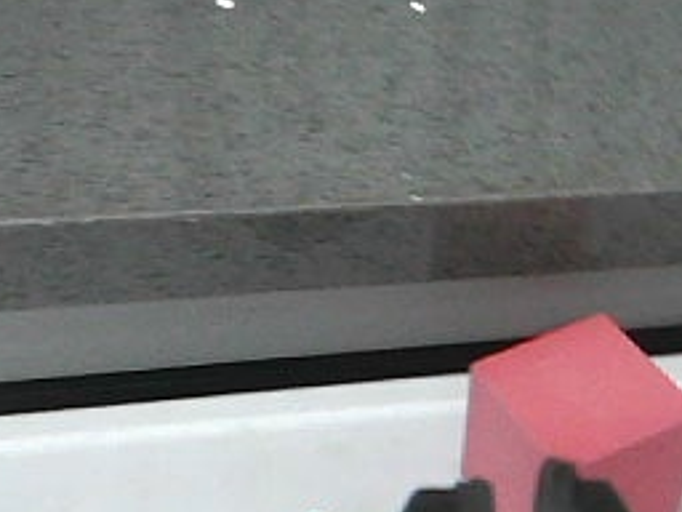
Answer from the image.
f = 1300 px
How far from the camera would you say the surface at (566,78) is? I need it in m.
0.551 m.
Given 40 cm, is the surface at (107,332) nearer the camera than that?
Nope.
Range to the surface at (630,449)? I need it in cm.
43.3 cm.
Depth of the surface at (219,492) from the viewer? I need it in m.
0.497 m.
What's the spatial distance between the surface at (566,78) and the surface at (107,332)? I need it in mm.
215 mm.
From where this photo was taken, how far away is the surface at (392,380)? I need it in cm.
54.8 cm.
